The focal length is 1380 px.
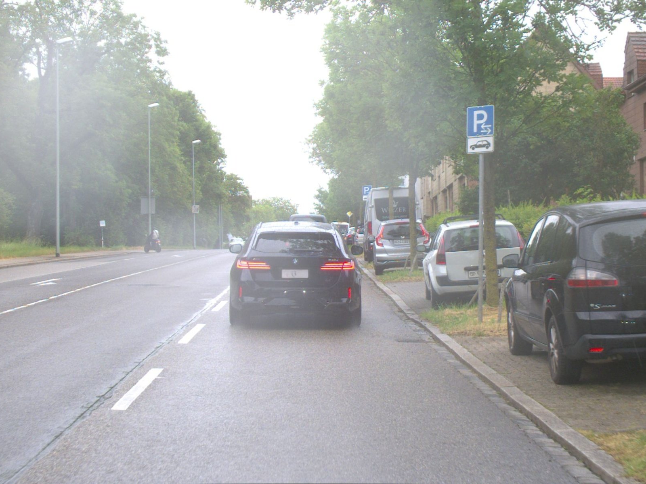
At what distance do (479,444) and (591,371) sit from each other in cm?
277

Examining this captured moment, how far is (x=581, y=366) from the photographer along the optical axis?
12117 millimetres

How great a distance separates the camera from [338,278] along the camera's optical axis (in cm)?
1869

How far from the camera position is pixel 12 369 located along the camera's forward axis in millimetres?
13992

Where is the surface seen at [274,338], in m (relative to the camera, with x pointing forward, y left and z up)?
(18.32, 0.64, -1.26)

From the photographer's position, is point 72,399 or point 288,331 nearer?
point 72,399

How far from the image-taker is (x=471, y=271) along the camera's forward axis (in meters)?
22.8

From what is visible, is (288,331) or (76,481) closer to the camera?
(76,481)

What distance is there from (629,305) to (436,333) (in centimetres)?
735

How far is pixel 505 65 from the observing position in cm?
1962

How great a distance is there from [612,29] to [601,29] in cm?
26

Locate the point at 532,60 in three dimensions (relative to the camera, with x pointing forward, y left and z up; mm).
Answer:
(19371, -2933, 2516)

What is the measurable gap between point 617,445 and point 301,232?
972 cm

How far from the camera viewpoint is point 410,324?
68.0 ft

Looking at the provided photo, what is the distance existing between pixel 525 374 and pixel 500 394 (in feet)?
4.40

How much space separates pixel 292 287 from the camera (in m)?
18.7

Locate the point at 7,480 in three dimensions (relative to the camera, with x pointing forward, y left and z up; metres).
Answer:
(8.06, 1.85, -1.39)

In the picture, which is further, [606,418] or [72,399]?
[72,399]

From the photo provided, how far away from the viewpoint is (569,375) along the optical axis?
12413mm

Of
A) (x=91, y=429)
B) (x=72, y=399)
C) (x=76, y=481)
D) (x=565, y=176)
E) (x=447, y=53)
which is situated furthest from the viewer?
(x=565, y=176)

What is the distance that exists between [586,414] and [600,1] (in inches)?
471

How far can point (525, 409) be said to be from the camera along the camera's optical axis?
11631mm

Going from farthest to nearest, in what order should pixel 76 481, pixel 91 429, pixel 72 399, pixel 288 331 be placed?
1. pixel 288 331
2. pixel 72 399
3. pixel 91 429
4. pixel 76 481
